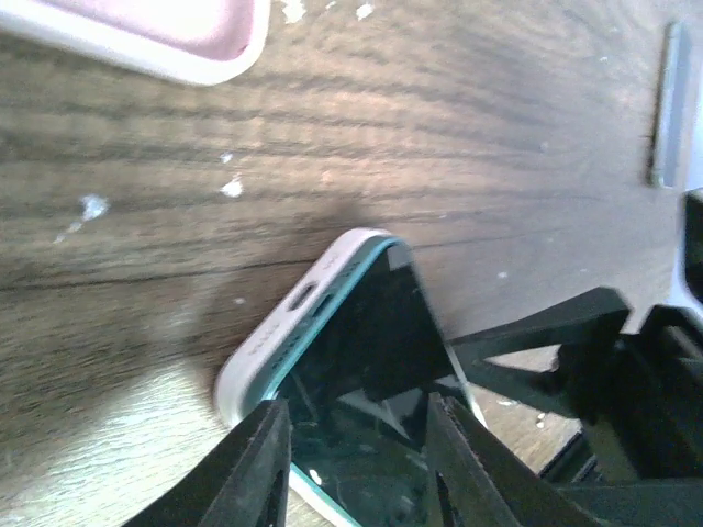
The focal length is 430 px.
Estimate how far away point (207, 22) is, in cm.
10.0
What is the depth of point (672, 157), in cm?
42.6
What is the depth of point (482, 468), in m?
0.062
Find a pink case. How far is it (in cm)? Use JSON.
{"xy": [183, 41], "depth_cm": 9.8}
